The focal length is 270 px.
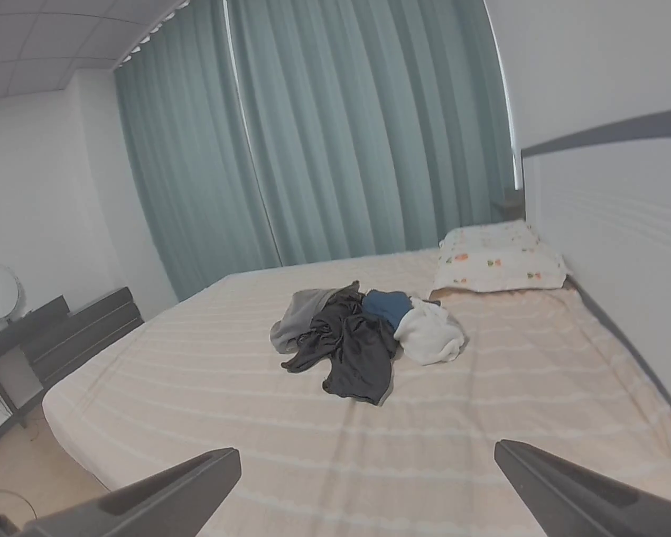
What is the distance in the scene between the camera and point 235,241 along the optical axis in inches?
90.57

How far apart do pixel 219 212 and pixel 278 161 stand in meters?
0.720

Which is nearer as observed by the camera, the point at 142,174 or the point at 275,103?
the point at 275,103

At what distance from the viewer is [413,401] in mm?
439

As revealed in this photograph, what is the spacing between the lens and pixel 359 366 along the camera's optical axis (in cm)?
55.3

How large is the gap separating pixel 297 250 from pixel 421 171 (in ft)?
3.474

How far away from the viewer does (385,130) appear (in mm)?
1604

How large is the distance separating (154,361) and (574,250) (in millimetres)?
1447

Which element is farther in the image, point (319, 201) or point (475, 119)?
point (319, 201)

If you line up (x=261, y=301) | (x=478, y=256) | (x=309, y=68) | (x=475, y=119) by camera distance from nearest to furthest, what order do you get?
(x=478, y=256)
(x=261, y=301)
(x=475, y=119)
(x=309, y=68)

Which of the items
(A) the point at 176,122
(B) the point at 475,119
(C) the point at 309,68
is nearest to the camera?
(B) the point at 475,119

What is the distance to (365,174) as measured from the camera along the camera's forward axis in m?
1.737

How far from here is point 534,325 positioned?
54.3 cm

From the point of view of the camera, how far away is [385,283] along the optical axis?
1053mm

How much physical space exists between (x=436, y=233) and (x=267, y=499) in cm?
166.6

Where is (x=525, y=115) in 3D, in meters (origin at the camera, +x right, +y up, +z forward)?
(0.829, 0.728, 1.004)

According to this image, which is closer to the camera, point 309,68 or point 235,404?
point 235,404

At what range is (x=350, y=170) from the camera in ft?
5.794

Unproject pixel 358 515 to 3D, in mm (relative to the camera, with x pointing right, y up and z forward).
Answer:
(23, -311, 261)

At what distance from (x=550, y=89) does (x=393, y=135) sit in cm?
101.0

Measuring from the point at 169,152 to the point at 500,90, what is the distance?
8.638ft

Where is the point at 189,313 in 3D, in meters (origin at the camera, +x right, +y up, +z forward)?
(-0.771, -0.214, 1.348)

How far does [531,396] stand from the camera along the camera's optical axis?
0.362 metres
